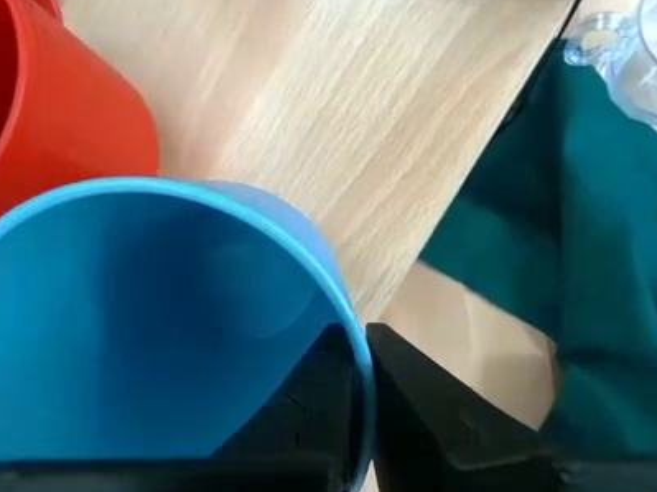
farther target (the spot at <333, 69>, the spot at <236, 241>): spot at <333, 69>
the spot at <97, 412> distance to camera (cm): 11.8
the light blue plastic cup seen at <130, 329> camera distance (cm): 13.6
